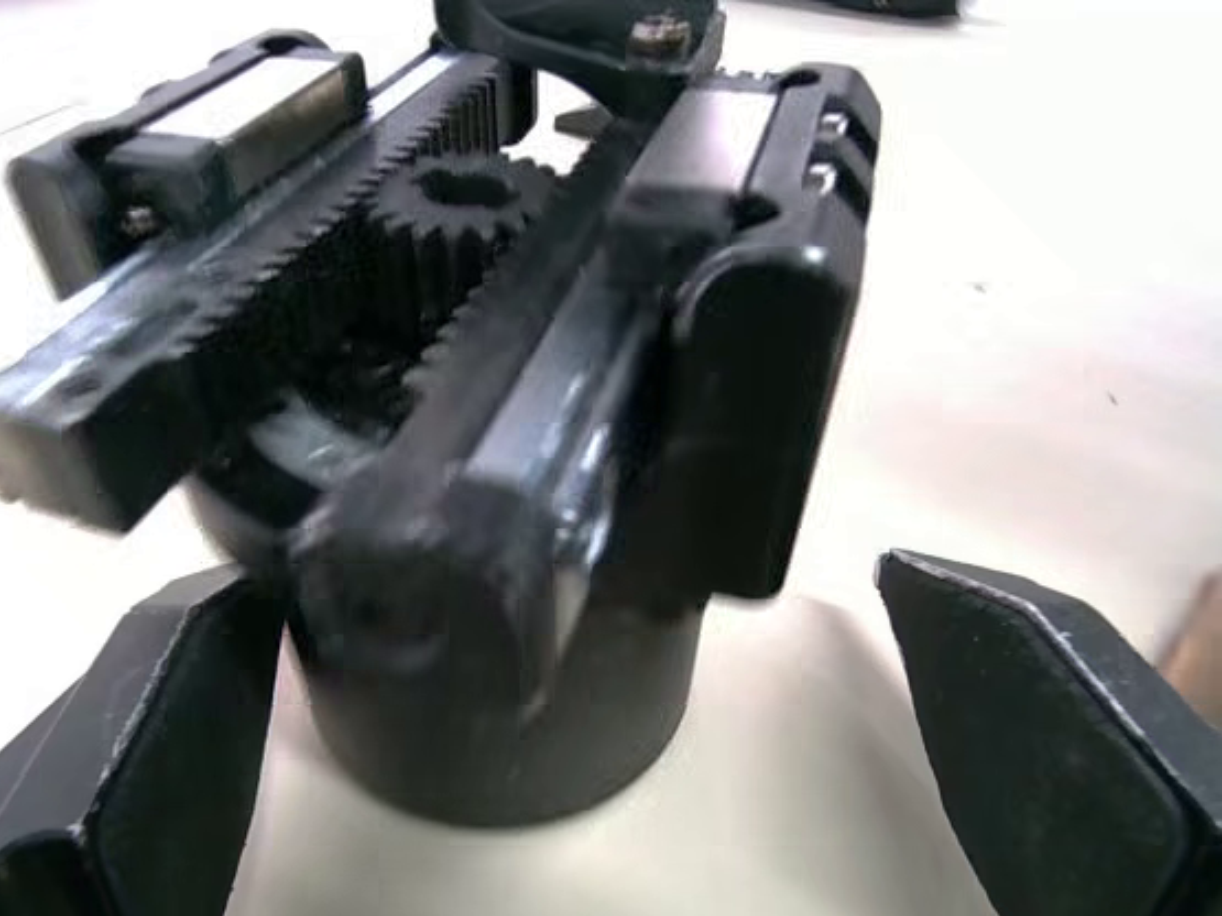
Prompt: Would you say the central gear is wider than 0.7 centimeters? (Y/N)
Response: Y

